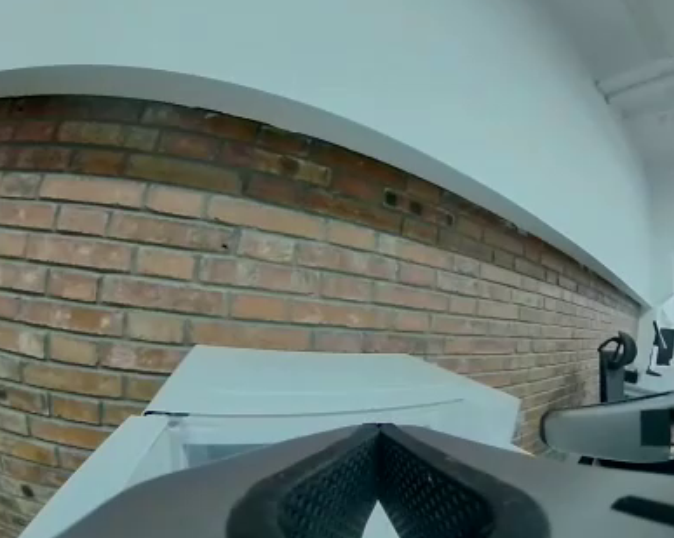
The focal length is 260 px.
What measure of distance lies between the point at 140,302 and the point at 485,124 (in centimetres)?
84.5

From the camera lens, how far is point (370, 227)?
1.944 ft

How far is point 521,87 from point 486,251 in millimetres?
568

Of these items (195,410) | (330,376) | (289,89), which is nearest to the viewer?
(195,410)

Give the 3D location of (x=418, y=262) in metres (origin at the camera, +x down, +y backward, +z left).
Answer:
(-0.019, -0.635, -0.202)

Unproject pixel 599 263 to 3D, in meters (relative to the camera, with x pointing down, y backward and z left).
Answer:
(-0.057, -0.860, -1.179)

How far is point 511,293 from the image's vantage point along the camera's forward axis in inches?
30.05

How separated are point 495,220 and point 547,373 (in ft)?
2.345

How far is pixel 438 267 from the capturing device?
0.655 metres

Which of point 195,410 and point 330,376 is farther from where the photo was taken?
point 330,376

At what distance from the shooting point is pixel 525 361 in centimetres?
78.3

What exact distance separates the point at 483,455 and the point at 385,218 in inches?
22.69

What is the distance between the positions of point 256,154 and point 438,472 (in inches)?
22.67

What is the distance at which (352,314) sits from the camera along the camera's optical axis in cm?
56.4

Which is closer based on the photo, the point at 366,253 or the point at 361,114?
the point at 361,114

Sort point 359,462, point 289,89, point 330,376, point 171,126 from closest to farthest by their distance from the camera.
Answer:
point 359,462 < point 330,376 < point 289,89 < point 171,126

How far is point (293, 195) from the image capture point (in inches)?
21.19

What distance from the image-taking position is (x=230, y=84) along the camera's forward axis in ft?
1.227

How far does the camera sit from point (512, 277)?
2.525 ft

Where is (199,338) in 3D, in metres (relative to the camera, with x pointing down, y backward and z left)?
(0.123, -0.457, 0.256)

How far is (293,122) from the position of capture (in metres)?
0.472

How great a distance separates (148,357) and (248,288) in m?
0.227
